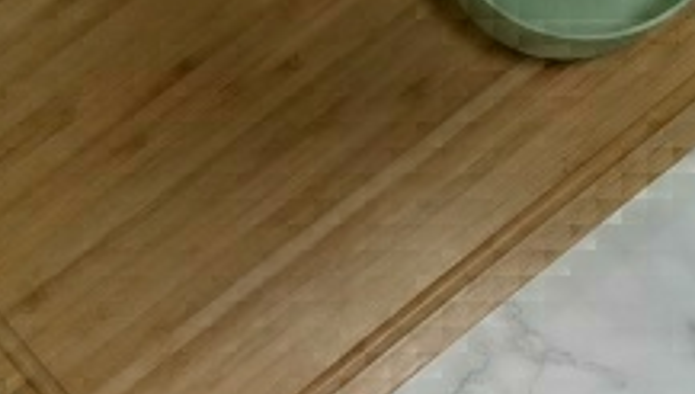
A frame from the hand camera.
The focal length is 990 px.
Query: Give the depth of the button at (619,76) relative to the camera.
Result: No button in view, so I can't say.
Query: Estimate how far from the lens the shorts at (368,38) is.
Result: I can't see the shorts here.
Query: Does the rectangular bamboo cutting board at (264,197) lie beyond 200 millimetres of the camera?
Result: Yep
